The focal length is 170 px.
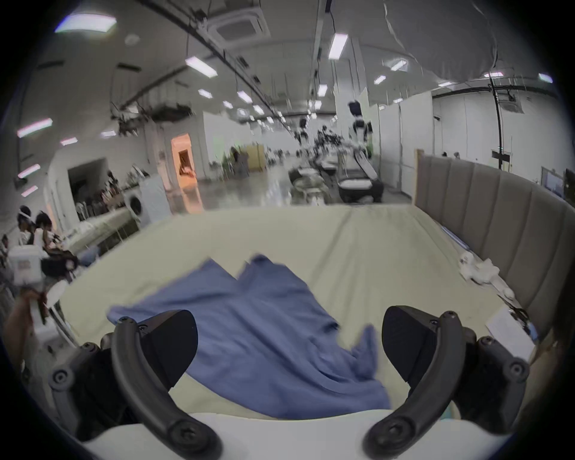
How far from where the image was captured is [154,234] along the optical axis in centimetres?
88.4

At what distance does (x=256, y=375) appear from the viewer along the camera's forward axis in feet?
0.76

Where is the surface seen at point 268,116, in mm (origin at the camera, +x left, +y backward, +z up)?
(882, -6861, 5354)

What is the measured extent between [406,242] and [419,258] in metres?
0.11

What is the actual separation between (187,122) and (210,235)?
25.941 ft

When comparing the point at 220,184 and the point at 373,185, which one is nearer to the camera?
the point at 373,185

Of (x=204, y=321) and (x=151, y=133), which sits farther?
(x=151, y=133)

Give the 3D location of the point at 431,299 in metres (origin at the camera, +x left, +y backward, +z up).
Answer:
(-0.379, -0.321, -0.181)

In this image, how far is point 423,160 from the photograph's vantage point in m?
0.76

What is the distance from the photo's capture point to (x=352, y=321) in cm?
32.8

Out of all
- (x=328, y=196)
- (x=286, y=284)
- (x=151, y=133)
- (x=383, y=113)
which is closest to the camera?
(x=286, y=284)

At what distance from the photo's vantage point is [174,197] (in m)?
4.87

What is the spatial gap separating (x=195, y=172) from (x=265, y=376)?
8.22 metres

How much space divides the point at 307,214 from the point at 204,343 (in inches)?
31.42

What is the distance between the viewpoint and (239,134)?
7.11 m

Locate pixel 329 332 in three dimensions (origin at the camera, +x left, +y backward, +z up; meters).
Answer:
(-0.086, -0.305, -0.211)

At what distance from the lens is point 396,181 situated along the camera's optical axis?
117.18 inches

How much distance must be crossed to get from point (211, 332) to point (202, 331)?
23mm

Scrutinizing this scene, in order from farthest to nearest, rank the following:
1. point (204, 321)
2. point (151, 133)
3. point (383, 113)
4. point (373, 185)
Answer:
point (151, 133) → point (383, 113) → point (373, 185) → point (204, 321)

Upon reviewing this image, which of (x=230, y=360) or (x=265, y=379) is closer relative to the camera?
(x=265, y=379)

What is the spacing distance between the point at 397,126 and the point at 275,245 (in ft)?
11.43

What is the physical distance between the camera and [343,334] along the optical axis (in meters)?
0.30

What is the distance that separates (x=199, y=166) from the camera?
21.691 ft
